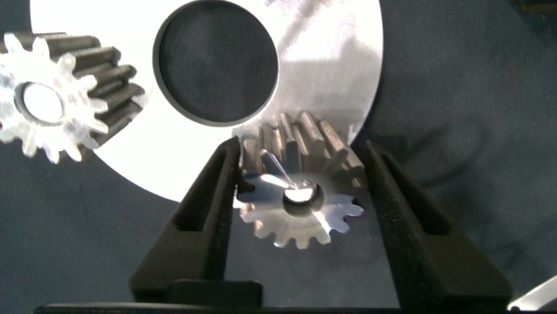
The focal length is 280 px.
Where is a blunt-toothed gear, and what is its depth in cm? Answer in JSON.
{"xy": [68, 107], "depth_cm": 9.3}
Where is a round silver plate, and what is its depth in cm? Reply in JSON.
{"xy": [325, 31], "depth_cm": 11.6}
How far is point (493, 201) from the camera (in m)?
0.168
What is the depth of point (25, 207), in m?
0.148
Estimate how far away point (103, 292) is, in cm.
17.7
